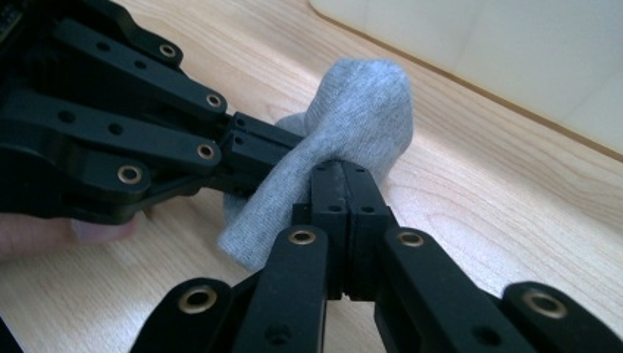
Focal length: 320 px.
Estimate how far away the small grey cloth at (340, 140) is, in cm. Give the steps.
True size ≈ 7.3 cm
Opposite edges: (229, 255), (405, 74)
Size in pixels = √((405 - 229)² + (255 - 74)²) = 252 px
Distance = focal length × true size / size in pixels = 320 × 7.3 / 252 = 9.3 cm
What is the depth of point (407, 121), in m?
0.101
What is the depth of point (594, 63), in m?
0.126
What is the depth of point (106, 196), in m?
0.070
